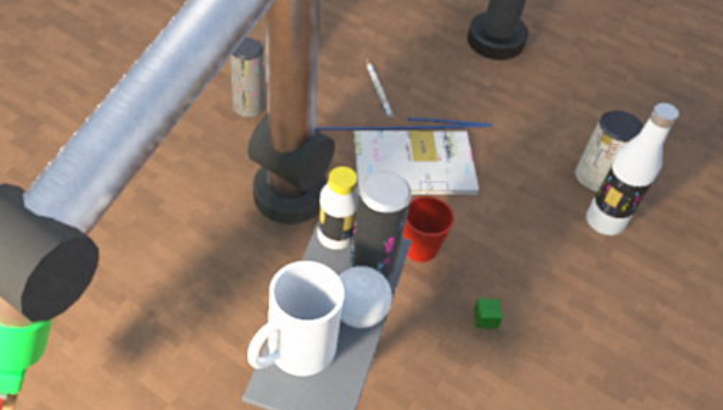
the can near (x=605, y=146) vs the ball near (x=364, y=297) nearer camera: the ball
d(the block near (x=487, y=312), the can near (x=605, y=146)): 328 millimetres
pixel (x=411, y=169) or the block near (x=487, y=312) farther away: pixel (x=411, y=169)
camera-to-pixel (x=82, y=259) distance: 667 millimetres
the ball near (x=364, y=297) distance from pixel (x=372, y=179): 122 millimetres
